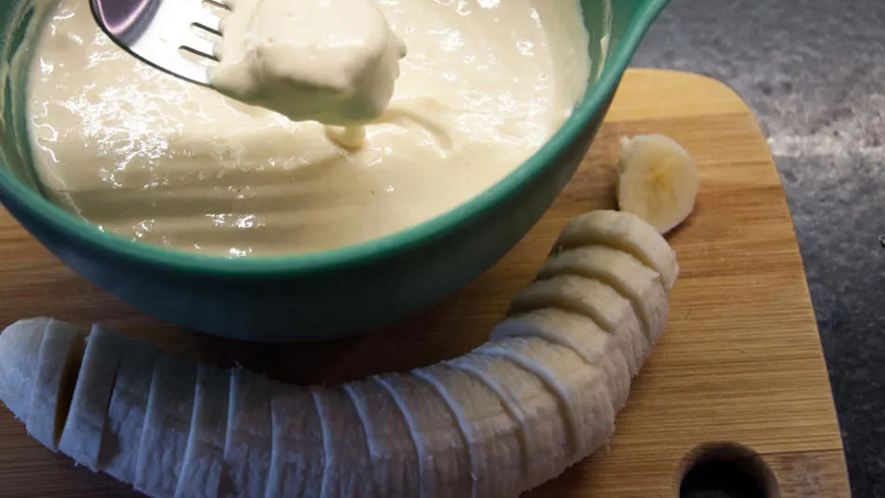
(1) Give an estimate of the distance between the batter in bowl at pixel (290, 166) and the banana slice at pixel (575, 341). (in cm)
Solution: 8.6
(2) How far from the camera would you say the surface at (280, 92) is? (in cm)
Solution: 34.5
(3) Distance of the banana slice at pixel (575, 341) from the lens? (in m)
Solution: 0.346
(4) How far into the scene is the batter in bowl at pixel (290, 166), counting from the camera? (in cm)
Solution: 37.3
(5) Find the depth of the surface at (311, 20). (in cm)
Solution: 34.7
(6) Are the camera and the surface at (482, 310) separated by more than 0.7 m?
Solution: No
